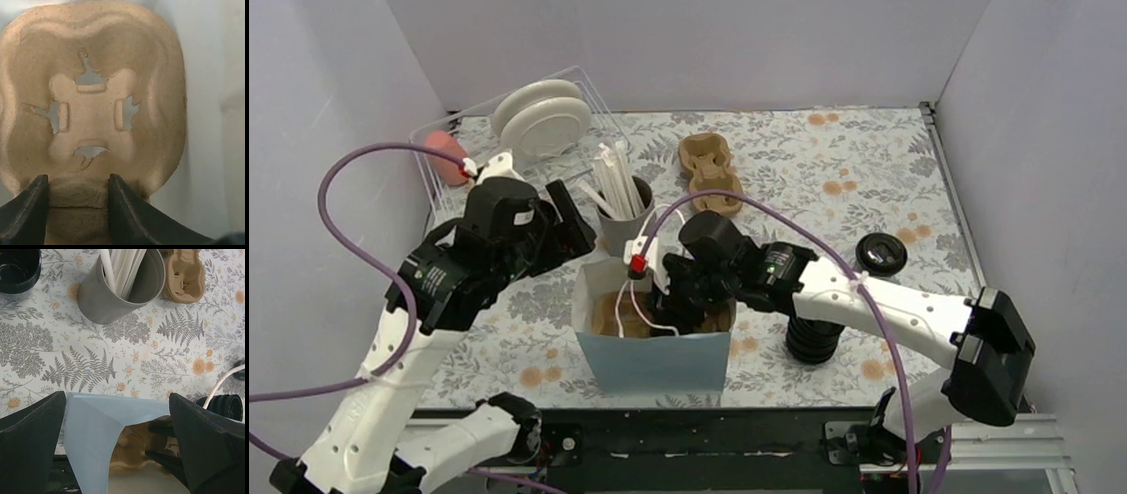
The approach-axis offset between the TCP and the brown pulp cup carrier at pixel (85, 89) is 0.062 m.
